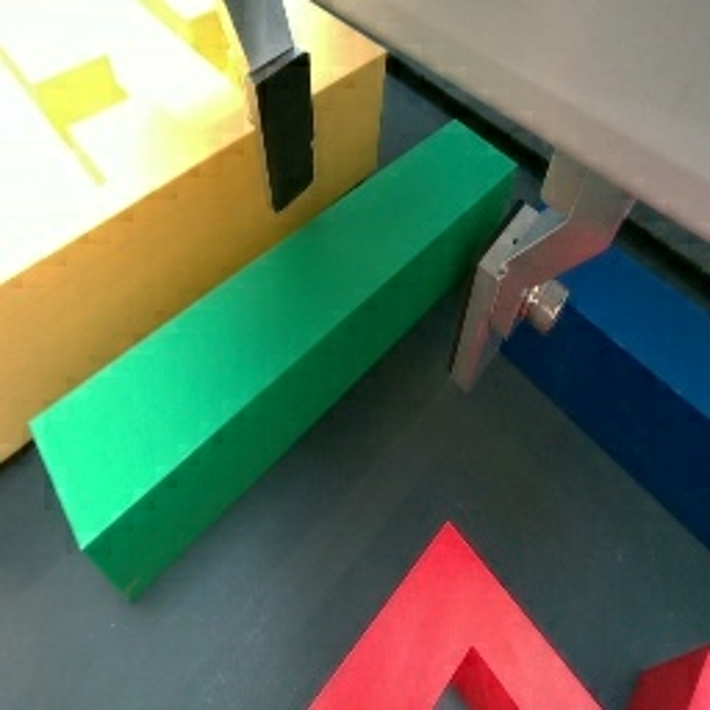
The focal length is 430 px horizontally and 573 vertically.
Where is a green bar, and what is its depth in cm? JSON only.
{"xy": [142, 456], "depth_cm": 11.9}
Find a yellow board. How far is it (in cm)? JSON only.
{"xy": [134, 181], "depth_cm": 14.7}
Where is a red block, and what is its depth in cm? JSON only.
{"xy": [450, 619], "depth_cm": 11.0}
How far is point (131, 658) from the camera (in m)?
0.13
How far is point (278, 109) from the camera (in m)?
0.15
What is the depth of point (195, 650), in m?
0.13
